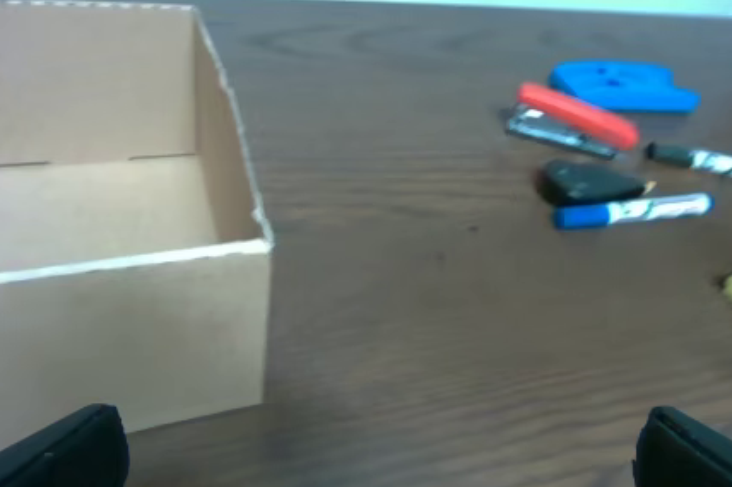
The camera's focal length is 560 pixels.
Q: Does aligning the hand with the box at (48, 231) involve moving right? (Y/N)
A: N
Q: How far should I advance the hand so its fingertips are level with the box at (48, 231)?
A: 198 mm
